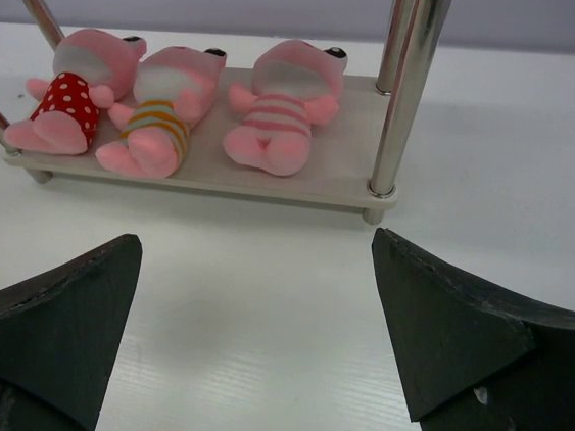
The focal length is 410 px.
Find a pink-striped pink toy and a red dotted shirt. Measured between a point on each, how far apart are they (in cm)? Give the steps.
Pink-striped pink toy: at (295, 91), depth ≈ 43.8 cm
Red dotted shirt: at (66, 94), depth ≈ 46.2 cm
Difference across the image ≈ 26.2 cm
Depth difference = 46.2 − 43.8 = 2.4 cm
Total distance = √(difference across the image² + depth difference²) = √(26.2² + 2.4²) = 26.3 cm
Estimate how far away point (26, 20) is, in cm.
79.3
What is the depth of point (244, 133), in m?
0.421
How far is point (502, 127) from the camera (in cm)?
56.0
